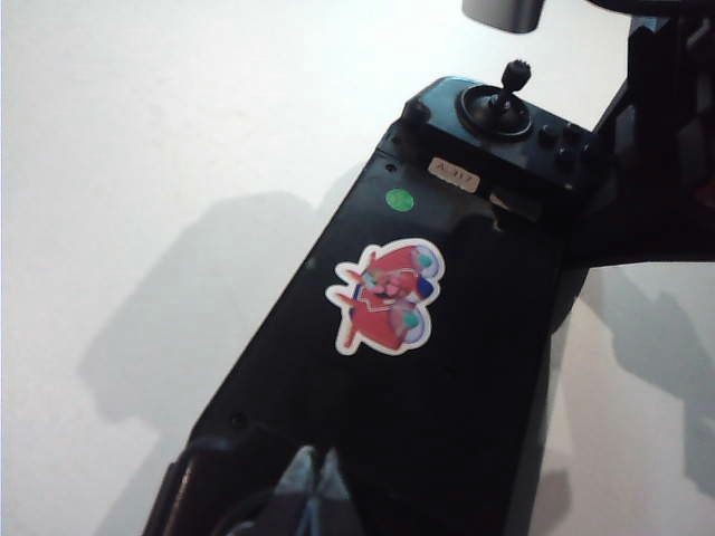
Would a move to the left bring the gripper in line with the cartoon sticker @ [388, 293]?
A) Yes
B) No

B)

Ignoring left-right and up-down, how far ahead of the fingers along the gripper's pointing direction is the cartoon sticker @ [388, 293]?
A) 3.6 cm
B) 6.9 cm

B)

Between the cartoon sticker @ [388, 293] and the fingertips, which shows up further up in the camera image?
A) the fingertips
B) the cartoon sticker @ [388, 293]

B)

